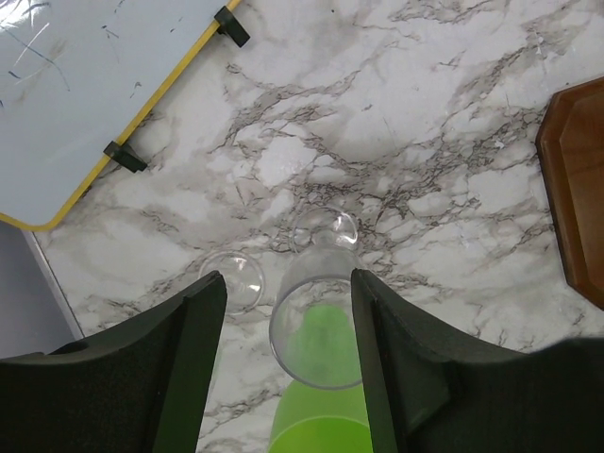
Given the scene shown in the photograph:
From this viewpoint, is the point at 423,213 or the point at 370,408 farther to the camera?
the point at 423,213

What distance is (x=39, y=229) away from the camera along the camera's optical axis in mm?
337

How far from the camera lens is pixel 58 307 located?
403 millimetres

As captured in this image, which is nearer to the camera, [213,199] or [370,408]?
[370,408]

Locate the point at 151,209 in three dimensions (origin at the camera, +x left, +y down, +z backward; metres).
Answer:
(0.152, -0.022, -0.363)

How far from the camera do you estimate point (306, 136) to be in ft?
1.137

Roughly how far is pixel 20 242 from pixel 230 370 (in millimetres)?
265

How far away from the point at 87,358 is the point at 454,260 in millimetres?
352

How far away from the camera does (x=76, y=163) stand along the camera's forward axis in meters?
0.320

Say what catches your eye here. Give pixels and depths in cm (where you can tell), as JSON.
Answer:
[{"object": "yellow-framed whiteboard", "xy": [85, 94], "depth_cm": 29.7}, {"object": "clear wine glass", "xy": [316, 326]}]

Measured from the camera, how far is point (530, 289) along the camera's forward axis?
365mm

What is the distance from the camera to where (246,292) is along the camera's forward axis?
1.232 feet

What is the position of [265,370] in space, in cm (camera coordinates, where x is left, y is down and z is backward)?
(4.2, 14.7, -39.1)

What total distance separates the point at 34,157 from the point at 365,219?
0.294 metres

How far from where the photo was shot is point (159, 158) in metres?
0.354

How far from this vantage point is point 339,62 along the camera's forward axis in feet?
1.096

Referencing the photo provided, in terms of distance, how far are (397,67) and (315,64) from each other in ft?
0.244
